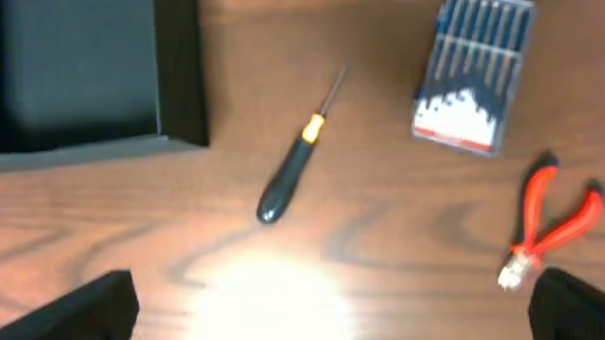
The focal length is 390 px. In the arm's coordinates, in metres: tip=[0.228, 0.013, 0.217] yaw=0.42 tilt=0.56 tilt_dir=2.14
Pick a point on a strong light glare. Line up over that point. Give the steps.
Strong light glare: pixel (272, 307)
Where the gripper would land: (342, 239)
Gap right in the picture ≈ -0.059 m
Gap up in the picture ≈ -0.057 m
Picture right, in the arm's axes = (cos(yaw), sin(yaw)) = (cos(0.42), sin(0.42)) = (0.913, 0.408)
Picture up, in the arm's axes = (-sin(yaw), cos(yaw)) = (-0.408, 0.913)
Move = gap right × picture right + gap up × picture up = -0.059 × (0.913, 0.408) + (-0.057) × (-0.408, 0.913) = (-0.031, -0.076) m
Target = tip + move = (0.228, 0.013) + (-0.031, -0.076) = (0.197, -0.063) m
Length of the move = √((-0.031)² + (-0.076)²) = 0.082 m
Lined up already (within 0.02 m)? 0.082 ≥ 0.02, so no
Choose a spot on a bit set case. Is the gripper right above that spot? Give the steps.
Bit set case: pixel (470, 69)
Where the gripper would land: (342, 239)
Gap right in the picture ≈ 0.107 m
Gap up in the picture ≈ 0.142 m
Picture right, in the arm's axes = (cos(yaw), sin(yaw)) = (cos(0.42), sin(0.42)) = (0.913, 0.408)
Picture up, in the arm's axes = (-sin(yaw), cos(yaw)) = (-0.408, 0.913)
Move = gap right × picture right + gap up × picture up = 0.107 × (0.913, 0.408) + 0.142 × (-0.408, 0.913) = (0.040, 0.173) m
Target = tip + move = (0.228, 0.013) + (0.040, 0.173) = (0.268, 0.186) m
Length of the move = √(0.040² + 0.173²) = 0.178 m
Lined up (within 0.02 m)? 0.178 ≥ 0.02, so no
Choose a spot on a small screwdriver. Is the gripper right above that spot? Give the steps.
Small screwdriver: pixel (296, 151)
Where the gripper would land: (342, 239)
Gap right in the picture ≈ -0.038 m
Gap up in the picture ≈ 0.072 m
Picture right, in the arm's axes = (cos(yaw), sin(yaw)) = (cos(0.42), sin(0.42)) = (0.913, 0.408)
Picture up, in the arm's axes = (-sin(yaw), cos(yaw)) = (-0.408, 0.913)
Move = gap right × picture right + gap up × picture up = -0.038 × (0.913, 0.408) + 0.072 × (-0.408, 0.913) = (-0.064, 0.050) m
Target = tip + move = (0.228, 0.013) + (-0.064, 0.050) = (0.164, 0.063) m
Length of the move = √((-0.064)² + 0.050²) = 0.081 m
Lined up (within 0.02 m)? 0.081 ≥ 0.02, so no
